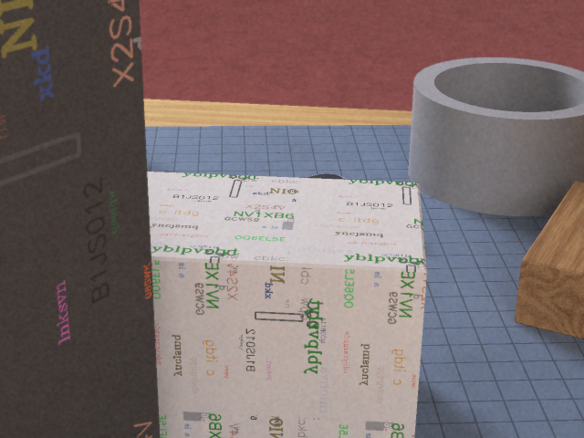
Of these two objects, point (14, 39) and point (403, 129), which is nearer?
point (14, 39)

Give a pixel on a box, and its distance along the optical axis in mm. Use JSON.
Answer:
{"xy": [286, 306], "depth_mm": 307}

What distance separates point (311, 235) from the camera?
317 mm

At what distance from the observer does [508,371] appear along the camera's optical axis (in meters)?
0.385

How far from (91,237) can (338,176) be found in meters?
0.293

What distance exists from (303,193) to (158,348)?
0.226 ft

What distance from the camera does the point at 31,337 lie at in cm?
23.4

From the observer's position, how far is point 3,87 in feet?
0.686

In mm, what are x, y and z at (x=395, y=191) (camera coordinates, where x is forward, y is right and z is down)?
(348, 33, -9)

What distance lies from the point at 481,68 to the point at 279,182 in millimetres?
242

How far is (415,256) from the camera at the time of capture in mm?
306

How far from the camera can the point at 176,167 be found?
0.552 metres

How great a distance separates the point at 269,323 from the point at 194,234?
3.5 centimetres

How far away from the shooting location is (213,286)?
1.004ft

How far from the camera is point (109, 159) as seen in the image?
237 millimetres

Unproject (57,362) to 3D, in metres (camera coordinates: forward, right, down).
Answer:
(0.242, -0.053, 0.032)

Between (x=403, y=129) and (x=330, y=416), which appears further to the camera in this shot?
(x=403, y=129)
